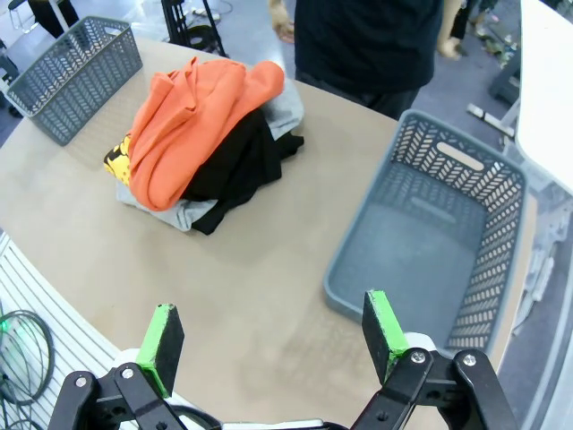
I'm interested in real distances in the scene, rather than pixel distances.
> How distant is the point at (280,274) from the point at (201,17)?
Around 240.9 cm.
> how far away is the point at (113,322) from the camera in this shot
Around 45.2 cm.
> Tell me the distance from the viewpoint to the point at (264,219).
Around 51.4 cm.
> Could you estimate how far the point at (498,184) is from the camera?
Around 45.1 cm.
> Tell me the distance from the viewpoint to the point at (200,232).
Around 50.7 cm.
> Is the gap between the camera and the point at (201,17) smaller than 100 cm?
No.
